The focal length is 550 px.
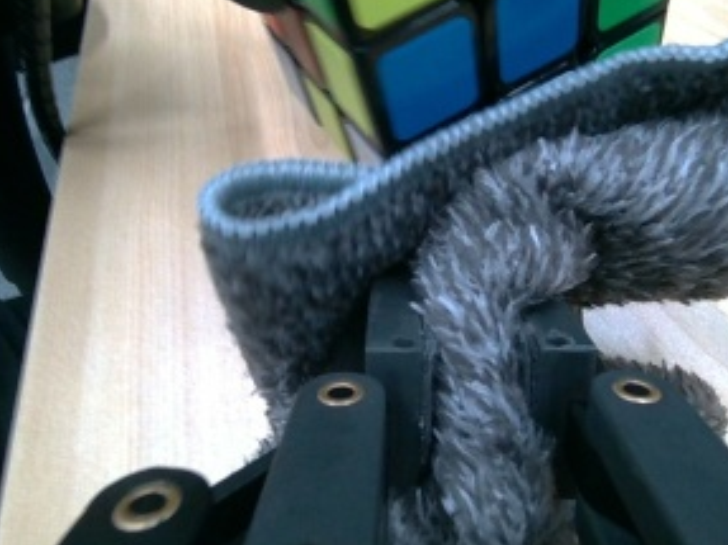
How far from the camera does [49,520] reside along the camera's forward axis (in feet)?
0.556

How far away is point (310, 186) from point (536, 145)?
3.7 centimetres

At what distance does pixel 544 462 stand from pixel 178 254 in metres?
0.187

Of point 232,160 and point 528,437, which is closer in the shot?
point 528,437

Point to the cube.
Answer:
[442,46]

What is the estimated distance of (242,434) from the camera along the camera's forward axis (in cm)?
17.7

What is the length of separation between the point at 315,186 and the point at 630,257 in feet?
0.177

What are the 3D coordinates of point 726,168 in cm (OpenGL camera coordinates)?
(5.6, 1.6, -8.0)

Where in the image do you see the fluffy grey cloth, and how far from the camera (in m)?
(632, 198), 0.083 m

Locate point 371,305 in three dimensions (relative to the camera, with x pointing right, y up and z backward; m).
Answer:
(0.001, -0.005, -0.085)

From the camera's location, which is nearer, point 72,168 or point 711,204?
point 711,204

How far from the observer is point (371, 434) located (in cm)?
6.3

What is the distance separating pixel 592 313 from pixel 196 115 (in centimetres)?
21.6

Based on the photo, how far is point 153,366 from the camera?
19.8 cm

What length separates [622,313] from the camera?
18.4cm

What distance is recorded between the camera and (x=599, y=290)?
0.098 meters

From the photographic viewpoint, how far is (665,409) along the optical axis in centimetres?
6.5

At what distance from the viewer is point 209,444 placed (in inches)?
6.96
